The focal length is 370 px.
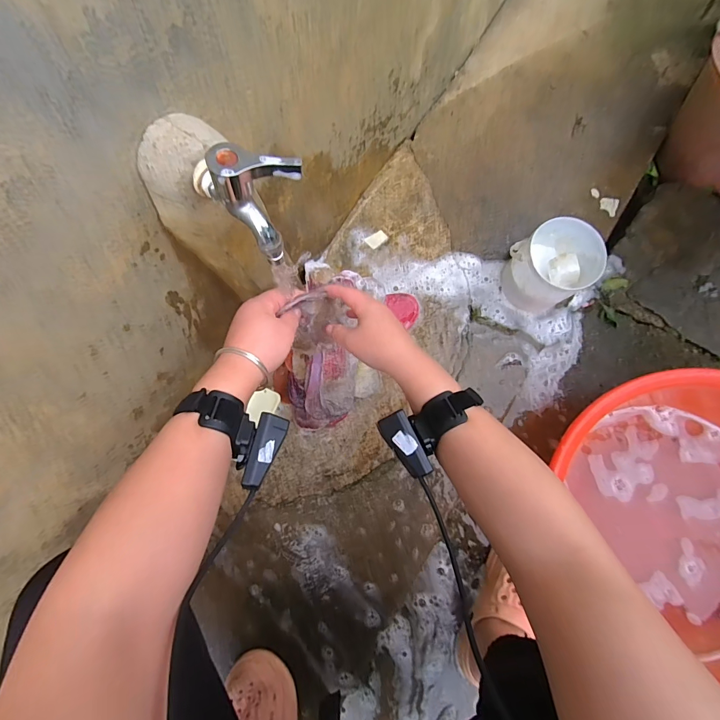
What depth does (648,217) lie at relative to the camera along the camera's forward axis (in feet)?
2.55

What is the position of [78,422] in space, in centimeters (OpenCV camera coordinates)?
(-30.0, 6.7, 39.5)

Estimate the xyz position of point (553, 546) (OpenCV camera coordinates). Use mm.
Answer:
(149, 144, 286)

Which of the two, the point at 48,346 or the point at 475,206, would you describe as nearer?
the point at 48,346

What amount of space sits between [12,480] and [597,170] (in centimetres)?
106.9

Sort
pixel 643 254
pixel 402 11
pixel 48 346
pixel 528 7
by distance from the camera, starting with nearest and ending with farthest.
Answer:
1. pixel 48 346
2. pixel 402 11
3. pixel 643 254
4. pixel 528 7

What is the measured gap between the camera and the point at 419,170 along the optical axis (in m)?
0.77

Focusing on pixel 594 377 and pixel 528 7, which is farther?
pixel 528 7

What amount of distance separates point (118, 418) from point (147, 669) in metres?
0.32

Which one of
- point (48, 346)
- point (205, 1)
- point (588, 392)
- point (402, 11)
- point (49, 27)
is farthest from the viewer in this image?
point (588, 392)

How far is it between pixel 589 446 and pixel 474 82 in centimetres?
80.1

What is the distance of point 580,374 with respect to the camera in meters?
0.69

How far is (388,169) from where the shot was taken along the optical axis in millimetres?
769

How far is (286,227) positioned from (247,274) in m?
0.13

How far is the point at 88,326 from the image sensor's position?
33.9 centimetres

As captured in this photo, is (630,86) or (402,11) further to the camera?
(630,86)

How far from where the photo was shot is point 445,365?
0.70 m

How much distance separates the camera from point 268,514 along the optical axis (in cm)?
64.9

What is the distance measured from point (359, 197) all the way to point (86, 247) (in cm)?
54.7

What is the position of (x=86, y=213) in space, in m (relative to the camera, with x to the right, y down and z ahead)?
(-0.206, -0.110, 0.279)

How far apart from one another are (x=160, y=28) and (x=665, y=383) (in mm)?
710

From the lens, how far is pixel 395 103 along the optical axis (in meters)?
0.65

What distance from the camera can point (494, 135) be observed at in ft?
2.63
